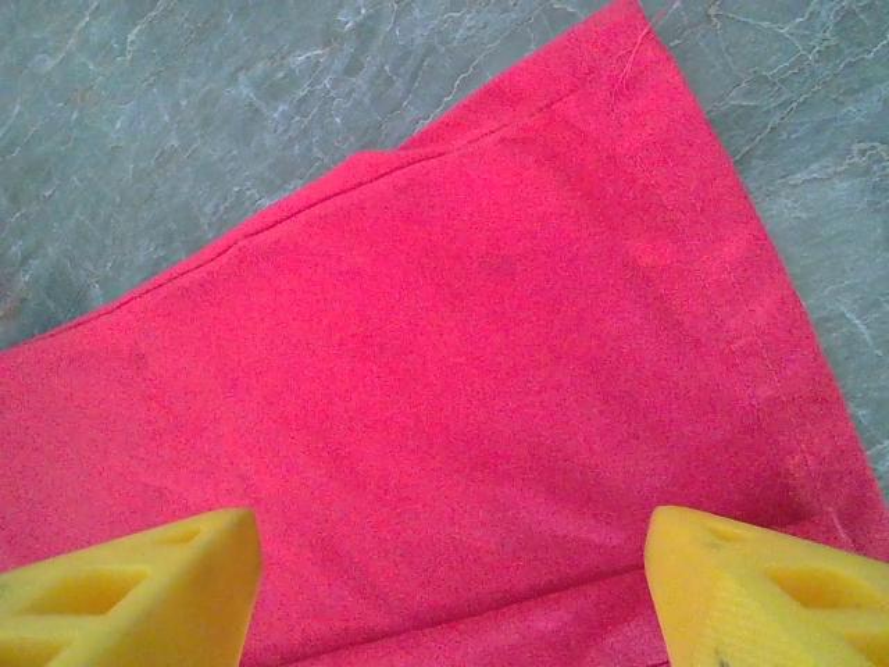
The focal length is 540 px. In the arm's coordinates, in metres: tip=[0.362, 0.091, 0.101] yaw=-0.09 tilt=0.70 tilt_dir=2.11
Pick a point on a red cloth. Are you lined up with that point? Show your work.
Red cloth: pixel (520, 332)
Spot straight below the gripper: (570, 465)
Gap right in the image ≈ -0.015 m
Gap up in the image ≈ 0.042 m
Image right, in the arm's axes = (cos(yaw), sin(yaw)) = (cos(-0.09), sin(-0.09)) = (0.996, -0.090)
Image up, in the arm's axes = (-sin(yaw), cos(yaw)) = (0.090, 0.996)
Move = gap right * image right + gap up * image up = -0.015 * (0.996, -0.090) + 0.042 * (0.090, 0.996) = (-0.011, 0.043) m
New position = tip + move = (0.362, 0.091) + (-0.011, 0.043) = (0.351, 0.134) m
Length of the move = sqrt((-0.011)^2 + 0.043^2) = 0.044 m
Lined up (within 0.02 m)? 0.044 >= 0.02, so no
